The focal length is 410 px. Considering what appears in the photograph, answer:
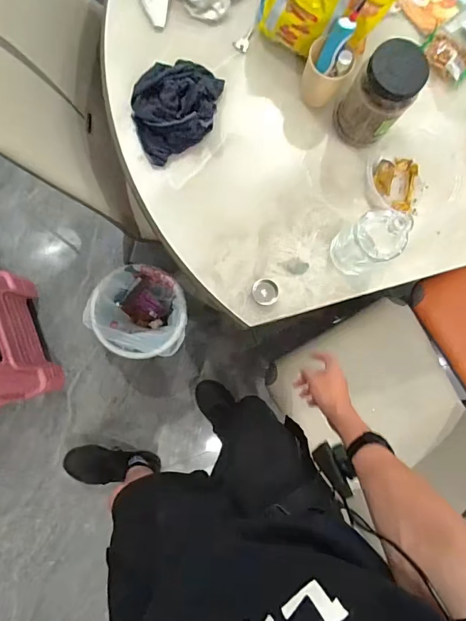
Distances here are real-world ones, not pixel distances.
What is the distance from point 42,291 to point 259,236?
3.302 feet

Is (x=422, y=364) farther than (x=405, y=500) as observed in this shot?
Yes

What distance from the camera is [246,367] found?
5.078 ft

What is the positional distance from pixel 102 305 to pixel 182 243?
58.9 cm

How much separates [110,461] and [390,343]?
888 millimetres

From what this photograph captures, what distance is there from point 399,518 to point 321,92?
2.199ft

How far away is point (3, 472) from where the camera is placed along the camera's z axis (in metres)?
1.36

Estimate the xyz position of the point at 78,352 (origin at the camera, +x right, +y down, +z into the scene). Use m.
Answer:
(-0.540, 0.148, 1.435)

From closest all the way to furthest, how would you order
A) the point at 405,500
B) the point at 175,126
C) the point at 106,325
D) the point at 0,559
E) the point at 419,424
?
the point at 405,500, the point at 175,126, the point at 419,424, the point at 106,325, the point at 0,559

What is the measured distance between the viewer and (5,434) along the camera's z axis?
135.9 cm

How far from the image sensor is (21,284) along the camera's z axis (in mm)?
1296

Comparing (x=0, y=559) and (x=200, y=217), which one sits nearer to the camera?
(x=200, y=217)

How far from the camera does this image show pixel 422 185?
0.78 m

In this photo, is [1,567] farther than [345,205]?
Yes

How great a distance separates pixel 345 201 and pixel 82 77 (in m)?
0.60

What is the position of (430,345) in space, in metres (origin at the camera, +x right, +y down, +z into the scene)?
(0.513, 0.090, 1.072)

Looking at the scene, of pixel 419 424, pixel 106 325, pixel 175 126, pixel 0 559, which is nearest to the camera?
pixel 175 126

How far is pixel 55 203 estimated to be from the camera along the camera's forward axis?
1.46 m

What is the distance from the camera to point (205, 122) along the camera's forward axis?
2.312 feet

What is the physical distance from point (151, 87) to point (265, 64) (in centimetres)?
22.3

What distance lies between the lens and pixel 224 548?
0.42 metres

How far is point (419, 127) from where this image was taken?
2.600 ft

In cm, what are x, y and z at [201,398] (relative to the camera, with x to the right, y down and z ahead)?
(-11.0, 30.6, 143.4)
